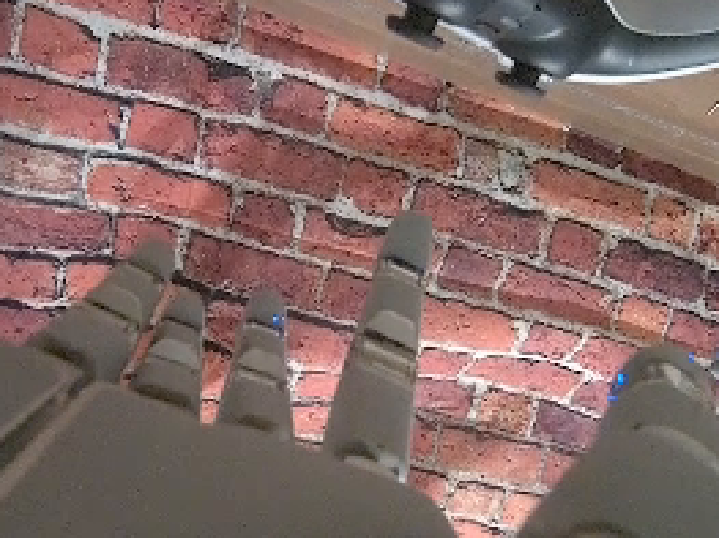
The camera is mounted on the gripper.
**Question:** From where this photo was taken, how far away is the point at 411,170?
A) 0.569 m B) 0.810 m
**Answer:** B)

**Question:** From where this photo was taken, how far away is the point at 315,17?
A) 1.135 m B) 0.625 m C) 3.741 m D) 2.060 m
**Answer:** B)

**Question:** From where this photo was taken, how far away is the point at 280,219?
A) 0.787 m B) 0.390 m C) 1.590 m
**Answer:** A)

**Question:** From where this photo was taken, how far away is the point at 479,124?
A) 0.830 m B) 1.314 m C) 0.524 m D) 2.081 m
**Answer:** A)

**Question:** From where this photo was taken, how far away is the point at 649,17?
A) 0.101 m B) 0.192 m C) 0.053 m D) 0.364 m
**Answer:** B)

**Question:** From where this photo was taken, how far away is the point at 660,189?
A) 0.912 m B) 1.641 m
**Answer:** A)

